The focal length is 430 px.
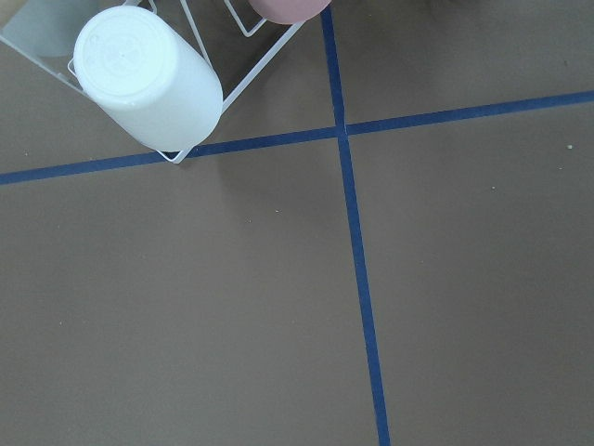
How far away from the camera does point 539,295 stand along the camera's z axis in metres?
0.378

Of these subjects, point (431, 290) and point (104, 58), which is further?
point (431, 290)

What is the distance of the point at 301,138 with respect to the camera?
0.390 metres

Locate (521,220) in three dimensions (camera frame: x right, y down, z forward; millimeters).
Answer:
(197, -4, 380)

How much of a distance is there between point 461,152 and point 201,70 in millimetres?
237

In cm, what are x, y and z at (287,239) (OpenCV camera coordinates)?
(-0.9, 1.2, 38.8)

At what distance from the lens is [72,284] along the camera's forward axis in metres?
0.395

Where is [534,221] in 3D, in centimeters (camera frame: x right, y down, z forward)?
(20.8, -0.4, 38.0)

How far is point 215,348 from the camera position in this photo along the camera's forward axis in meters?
0.388

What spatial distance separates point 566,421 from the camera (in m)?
0.375

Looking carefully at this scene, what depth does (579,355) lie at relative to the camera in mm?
376

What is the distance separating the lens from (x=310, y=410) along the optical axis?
0.384 metres

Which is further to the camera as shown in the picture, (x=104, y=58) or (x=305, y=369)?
(x=305, y=369)

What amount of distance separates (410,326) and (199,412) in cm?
20.4

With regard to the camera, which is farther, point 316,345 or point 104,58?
point 316,345

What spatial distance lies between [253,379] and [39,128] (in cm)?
30.4

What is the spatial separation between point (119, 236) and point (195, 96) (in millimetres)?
188

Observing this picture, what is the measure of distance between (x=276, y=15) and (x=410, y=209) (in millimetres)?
195

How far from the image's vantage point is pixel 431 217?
1.258ft

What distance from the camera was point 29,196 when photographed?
399mm

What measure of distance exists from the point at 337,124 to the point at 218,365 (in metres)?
0.241
